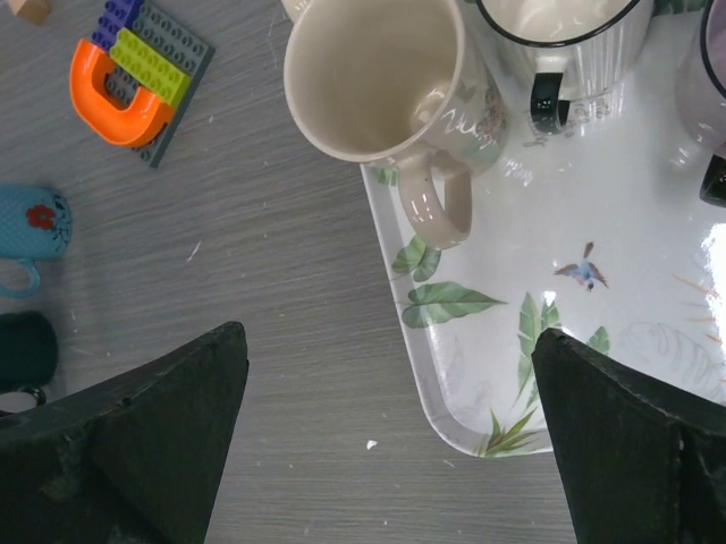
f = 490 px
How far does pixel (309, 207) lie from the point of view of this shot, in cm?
The camera is 41.3 centimetres from pixel (309, 207).
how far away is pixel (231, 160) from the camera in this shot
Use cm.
The depth is 44.8 centimetres.
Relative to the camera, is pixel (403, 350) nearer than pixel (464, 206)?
No
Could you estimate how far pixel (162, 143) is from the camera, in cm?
Approximately 47.6 centimetres.
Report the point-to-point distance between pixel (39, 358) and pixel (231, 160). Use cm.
That's roughly 31.7 centimetres.
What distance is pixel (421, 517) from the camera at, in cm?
Around 37.2 centimetres.
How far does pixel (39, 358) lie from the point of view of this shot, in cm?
About 54.8 centimetres.
